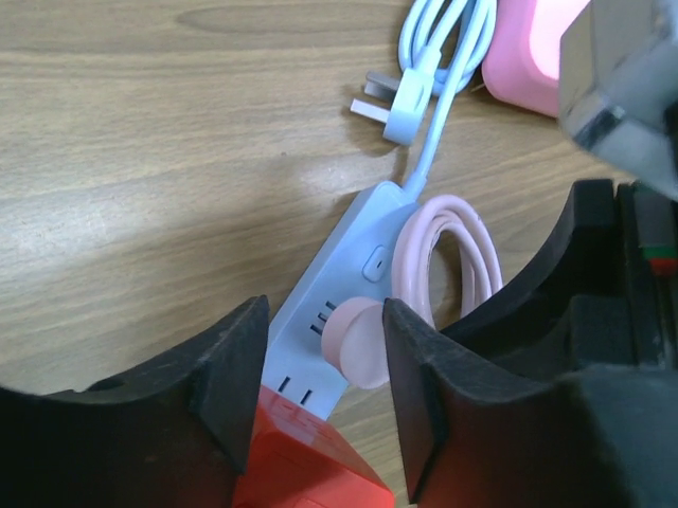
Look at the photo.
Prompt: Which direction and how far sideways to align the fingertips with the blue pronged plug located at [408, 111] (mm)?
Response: With respect to the gripper tips, the lateral displacement of the blue pronged plug located at [408, 111] is 39 millimeters right.

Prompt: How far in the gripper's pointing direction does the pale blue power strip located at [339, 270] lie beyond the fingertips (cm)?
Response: In the pointing direction, the distance still to close between the jaws and the pale blue power strip located at [339, 270] is 3.7 centimeters.

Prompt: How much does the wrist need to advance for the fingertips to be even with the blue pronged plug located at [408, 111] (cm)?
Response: The remaining forward travel before the fingers are even with the blue pronged plug located at [408, 111] is 10.1 centimeters.

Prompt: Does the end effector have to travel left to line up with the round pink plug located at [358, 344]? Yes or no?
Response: No.

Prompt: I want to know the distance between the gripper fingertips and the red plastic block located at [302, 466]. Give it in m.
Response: The red plastic block located at [302, 466] lies roughly 0.053 meters from the fingertips.

